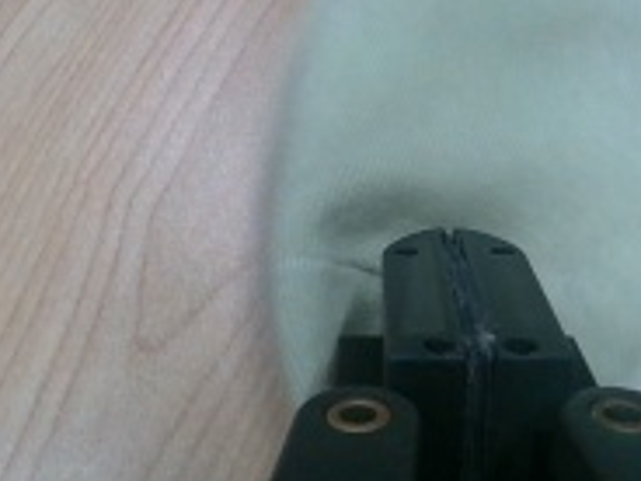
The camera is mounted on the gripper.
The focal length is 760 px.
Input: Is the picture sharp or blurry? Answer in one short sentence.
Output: The picture is rather blurry, with soft edges on the pale fabric.
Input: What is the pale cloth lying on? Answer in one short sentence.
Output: The pale cloth is lying on a light wood-grain surface.
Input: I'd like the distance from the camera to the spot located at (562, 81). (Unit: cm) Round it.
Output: about 11 cm
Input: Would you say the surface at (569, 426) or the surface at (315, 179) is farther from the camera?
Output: the surface at (315, 179)
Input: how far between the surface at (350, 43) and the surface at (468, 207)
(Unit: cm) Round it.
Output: about 3 cm
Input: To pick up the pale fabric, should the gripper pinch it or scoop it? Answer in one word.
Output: Pinch
